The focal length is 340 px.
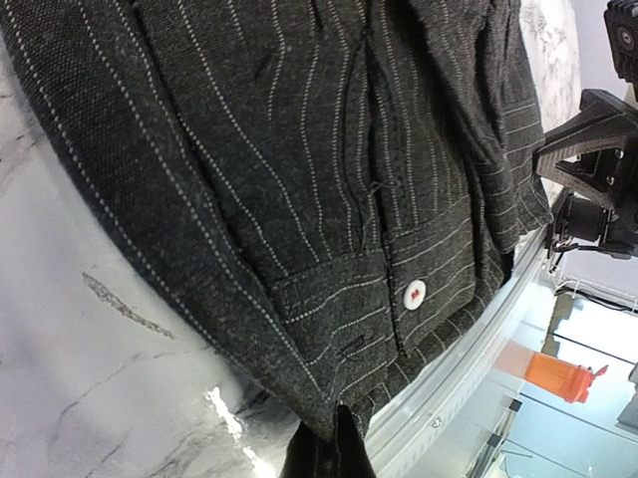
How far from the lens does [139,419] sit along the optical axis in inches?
2.84

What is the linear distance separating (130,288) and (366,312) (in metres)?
0.067

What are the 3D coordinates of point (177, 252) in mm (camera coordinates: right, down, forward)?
(-29, 1, 62)

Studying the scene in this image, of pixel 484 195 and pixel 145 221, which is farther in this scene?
pixel 484 195

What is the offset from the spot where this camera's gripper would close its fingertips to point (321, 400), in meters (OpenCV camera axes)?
(-0.002, -0.011, -0.008)

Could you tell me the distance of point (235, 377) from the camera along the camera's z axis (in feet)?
0.302

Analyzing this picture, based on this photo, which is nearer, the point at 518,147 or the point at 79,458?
the point at 79,458

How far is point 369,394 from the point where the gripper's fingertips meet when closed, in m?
0.023

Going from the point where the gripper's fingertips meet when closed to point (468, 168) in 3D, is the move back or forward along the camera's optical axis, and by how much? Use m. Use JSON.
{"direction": "forward", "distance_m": 0.035}

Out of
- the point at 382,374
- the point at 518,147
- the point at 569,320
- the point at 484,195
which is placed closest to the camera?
the point at 382,374

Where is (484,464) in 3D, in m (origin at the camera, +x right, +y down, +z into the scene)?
(0.361, 0.495, 0.590)

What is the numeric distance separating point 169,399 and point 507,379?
515 mm

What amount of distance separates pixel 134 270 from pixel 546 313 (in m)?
0.732

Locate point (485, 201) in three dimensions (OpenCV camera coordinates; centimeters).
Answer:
(7.2, -2.0, 13.8)

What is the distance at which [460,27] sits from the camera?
9.4 centimetres

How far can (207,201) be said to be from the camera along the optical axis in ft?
0.212

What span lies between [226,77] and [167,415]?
0.284 feet

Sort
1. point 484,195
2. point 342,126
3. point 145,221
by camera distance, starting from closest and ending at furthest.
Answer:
point 145,221
point 342,126
point 484,195

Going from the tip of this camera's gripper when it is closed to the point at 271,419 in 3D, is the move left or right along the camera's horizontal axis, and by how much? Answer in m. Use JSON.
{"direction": "left", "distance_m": 0.020}

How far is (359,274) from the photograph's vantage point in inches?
3.76

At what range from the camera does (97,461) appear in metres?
0.064

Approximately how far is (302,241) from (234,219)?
0.72 inches

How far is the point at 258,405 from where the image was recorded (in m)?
0.101

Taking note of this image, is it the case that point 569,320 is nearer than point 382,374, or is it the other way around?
point 382,374

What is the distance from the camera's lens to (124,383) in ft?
0.223

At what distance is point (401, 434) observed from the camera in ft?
0.633

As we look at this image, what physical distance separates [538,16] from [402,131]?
274 millimetres
